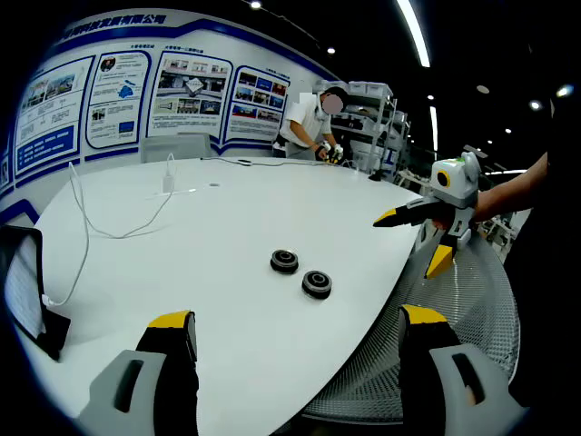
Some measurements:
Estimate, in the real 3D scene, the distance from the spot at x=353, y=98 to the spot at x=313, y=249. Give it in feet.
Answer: They're about 9.1 feet apart.
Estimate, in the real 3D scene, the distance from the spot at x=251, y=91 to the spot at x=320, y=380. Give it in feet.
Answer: They're about 9.1 feet apart.
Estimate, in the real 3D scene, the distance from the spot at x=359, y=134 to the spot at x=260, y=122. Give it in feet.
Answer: They're about 4.6 feet apart.
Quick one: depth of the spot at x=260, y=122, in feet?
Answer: About 8.0 feet.
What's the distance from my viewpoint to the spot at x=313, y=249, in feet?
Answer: Roughly 1.2 feet.
